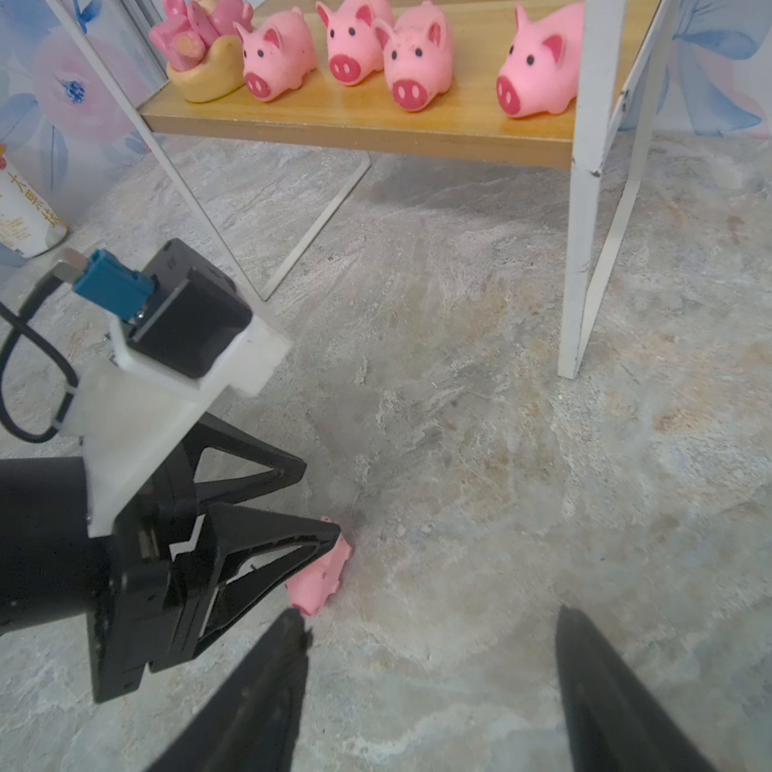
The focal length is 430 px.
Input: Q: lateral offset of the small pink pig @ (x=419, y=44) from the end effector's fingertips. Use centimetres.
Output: left by 0.9 cm
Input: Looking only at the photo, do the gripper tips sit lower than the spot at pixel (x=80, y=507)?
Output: yes
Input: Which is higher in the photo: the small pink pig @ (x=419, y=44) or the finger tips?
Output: the small pink pig @ (x=419, y=44)
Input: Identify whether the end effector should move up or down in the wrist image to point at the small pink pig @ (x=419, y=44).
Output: up
